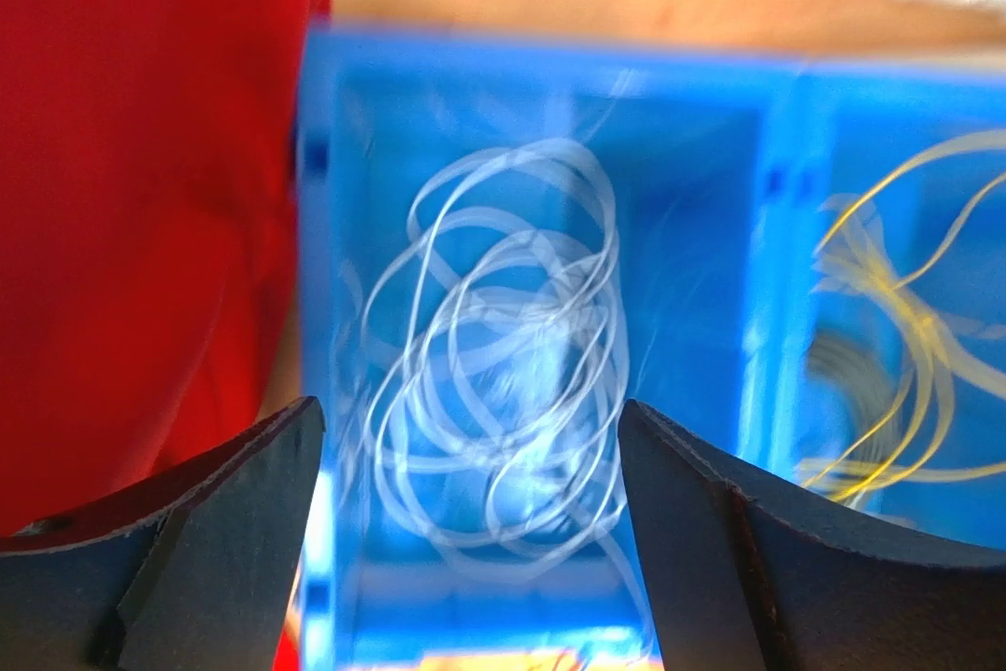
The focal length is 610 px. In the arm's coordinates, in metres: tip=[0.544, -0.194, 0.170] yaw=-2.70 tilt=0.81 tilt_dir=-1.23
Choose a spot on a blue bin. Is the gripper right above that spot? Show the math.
Blue bin: pixel (727, 138)
Going straight down, the gripper lands at: (442, 358)
Offset right in the image: about 0.095 m
Offset up in the image: about 0.086 m
Image right, in the arm's axes = (cos(yaw), sin(yaw)) = (cos(-2.70), sin(-2.70)) = (-0.904, -0.427)
Image up, in the arm's axes = (-sin(yaw), cos(yaw)) = (0.427, -0.904)
Move = offset right * image right + offset up * image up = 0.095 * (-0.904, -0.427) + 0.086 * (0.427, -0.904) = (-0.049, -0.118) m
Goal = tip + move = (0.544, -0.194) + (-0.049, -0.118) = (0.495, -0.312) m
Length of the move = sqrt((-0.049)^2 + (-0.118)^2) = 0.128 m
Lined up (within 0.02 m)? 0.128 >= 0.02, so no
